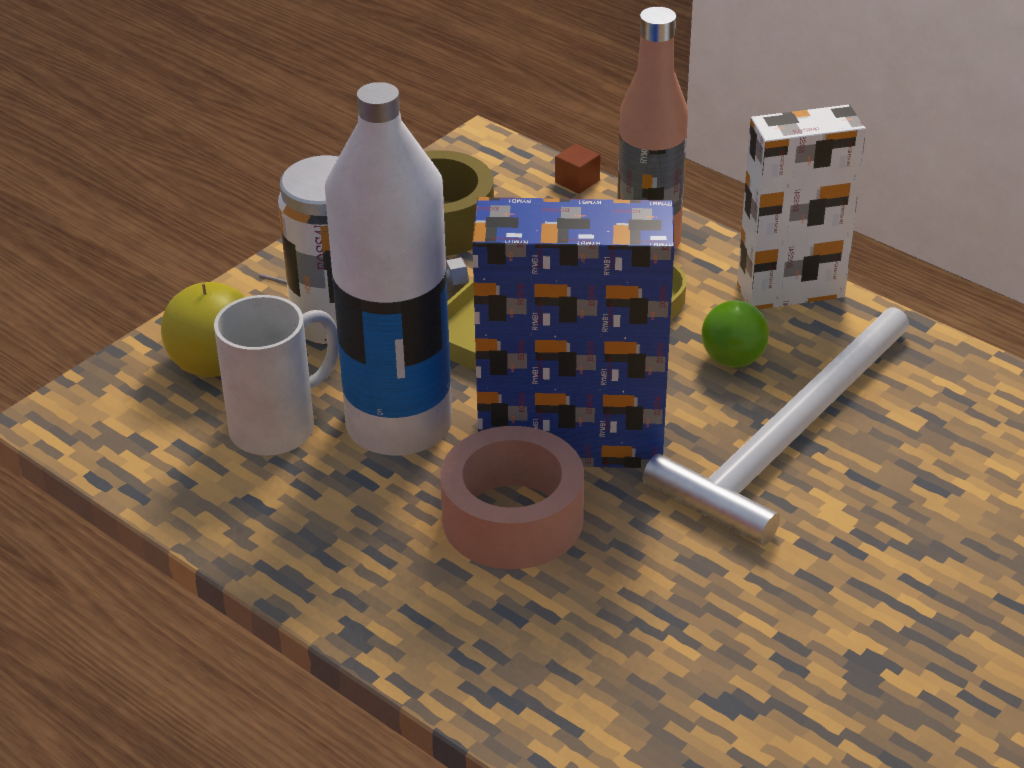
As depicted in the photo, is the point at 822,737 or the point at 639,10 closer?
the point at 822,737

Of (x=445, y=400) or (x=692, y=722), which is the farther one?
(x=445, y=400)

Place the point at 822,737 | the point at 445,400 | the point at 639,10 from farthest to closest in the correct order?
the point at 639,10, the point at 445,400, the point at 822,737

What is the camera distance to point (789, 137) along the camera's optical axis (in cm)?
156.5

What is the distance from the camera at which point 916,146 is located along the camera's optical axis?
3177 millimetres

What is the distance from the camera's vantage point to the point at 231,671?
2.588 meters

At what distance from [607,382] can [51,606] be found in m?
1.457

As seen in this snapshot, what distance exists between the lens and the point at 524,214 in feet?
4.627

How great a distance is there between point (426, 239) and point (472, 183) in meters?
0.374

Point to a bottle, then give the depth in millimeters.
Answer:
(654, 121), 1648 millimeters

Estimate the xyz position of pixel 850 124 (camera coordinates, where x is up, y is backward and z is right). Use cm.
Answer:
(21.6, -157.9, 28.1)

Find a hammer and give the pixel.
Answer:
(771,440)

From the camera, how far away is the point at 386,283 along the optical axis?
1.422m

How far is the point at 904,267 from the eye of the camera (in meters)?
3.283

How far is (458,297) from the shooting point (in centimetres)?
166.4

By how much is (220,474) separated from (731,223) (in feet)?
6.582

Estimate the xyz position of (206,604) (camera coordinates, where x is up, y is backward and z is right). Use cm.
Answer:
(-31.2, -268.5, -43.2)

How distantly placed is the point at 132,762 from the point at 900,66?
1650 mm

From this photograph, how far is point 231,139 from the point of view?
3.621m
